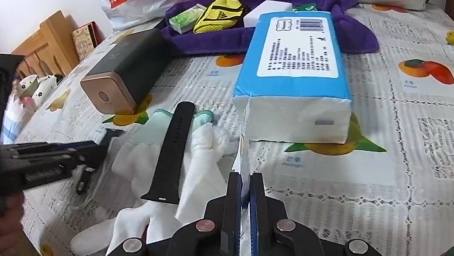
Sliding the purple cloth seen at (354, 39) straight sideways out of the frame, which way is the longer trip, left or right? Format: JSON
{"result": "left"}

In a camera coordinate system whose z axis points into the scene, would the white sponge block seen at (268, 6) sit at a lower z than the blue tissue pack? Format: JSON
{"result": "no"}

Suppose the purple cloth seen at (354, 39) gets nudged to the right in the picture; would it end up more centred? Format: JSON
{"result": "no"}

